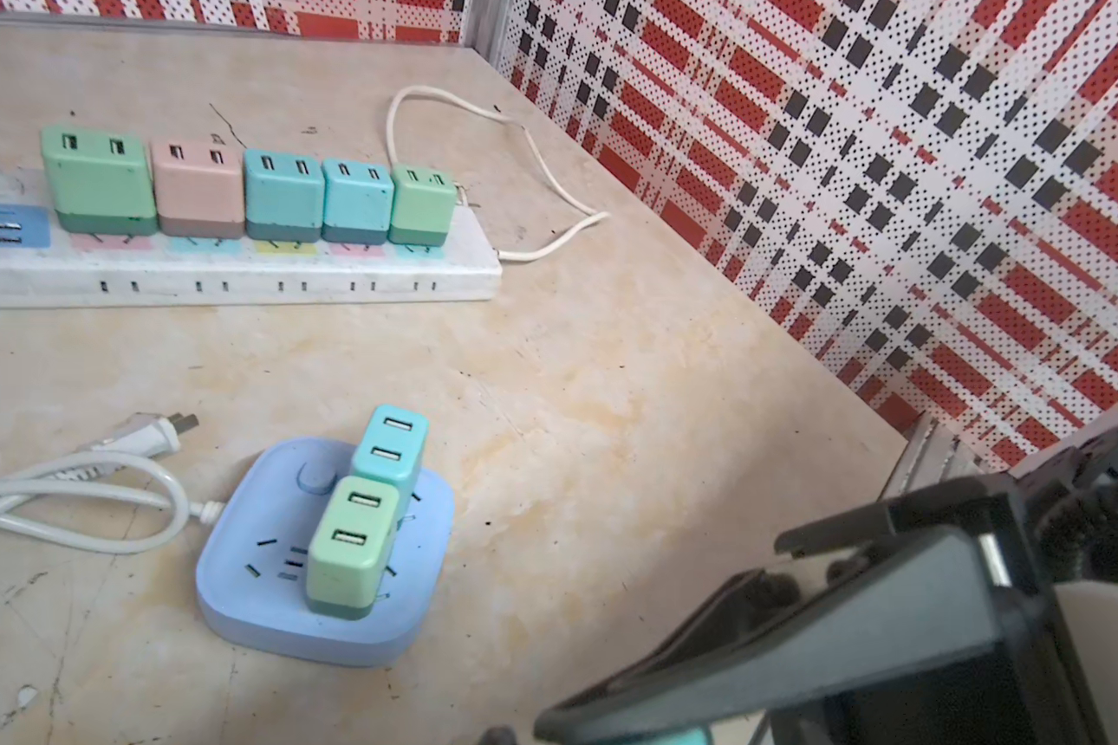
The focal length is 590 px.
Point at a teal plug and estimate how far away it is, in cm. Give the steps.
Position in the image: (393, 443)
Edge pixels: (355, 452), (418, 470)
Size in pixels = sqrt((418 - 355)^2 + (470 - 452)^2) = 66 px
Actual size: about 2.8 cm
Distance = focal length * actual size / size in pixels = 590 * 2.8 / 66 = 25.0 cm
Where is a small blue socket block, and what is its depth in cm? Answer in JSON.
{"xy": [283, 179], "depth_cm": 34.7}
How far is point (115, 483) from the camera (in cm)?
28.0
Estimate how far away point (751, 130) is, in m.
0.67
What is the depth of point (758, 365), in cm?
58.9
